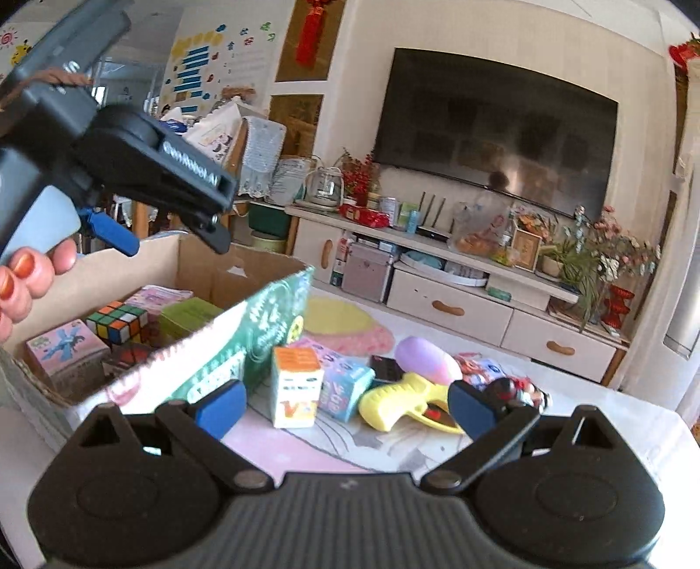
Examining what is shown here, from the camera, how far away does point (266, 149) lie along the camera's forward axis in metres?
1.488

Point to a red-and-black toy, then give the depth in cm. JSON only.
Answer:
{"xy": [516, 390], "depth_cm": 27.9}

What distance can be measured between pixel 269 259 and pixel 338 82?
5.300 feet

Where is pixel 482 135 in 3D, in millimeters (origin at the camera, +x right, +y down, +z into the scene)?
(612, -788, 1261)

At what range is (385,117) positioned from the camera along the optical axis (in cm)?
140.7

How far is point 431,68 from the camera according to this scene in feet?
4.074

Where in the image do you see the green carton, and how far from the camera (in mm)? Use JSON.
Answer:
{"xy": [188, 313], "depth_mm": 280}

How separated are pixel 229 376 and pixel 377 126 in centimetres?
159.8

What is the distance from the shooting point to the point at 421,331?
49.6 centimetres

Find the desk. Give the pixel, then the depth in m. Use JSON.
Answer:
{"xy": [333, 447], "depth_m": 0.258}

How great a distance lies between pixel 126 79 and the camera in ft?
8.920

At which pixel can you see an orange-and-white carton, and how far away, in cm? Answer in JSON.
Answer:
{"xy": [295, 385], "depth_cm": 24.6}

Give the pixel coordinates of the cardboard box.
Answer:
(131, 263)

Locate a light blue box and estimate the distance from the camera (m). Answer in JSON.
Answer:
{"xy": [346, 385], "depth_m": 0.274}

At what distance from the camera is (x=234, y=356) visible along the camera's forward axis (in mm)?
237

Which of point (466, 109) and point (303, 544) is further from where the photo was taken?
point (466, 109)

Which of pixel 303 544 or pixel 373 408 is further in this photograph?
pixel 373 408

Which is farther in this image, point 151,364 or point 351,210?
point 351,210

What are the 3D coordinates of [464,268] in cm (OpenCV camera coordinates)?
(46.7, -15.6, 126.6)

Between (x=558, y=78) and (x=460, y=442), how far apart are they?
1.696m

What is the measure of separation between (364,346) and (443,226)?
4.030ft

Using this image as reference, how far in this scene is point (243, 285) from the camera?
1.268ft

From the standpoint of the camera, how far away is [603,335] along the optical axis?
1069mm
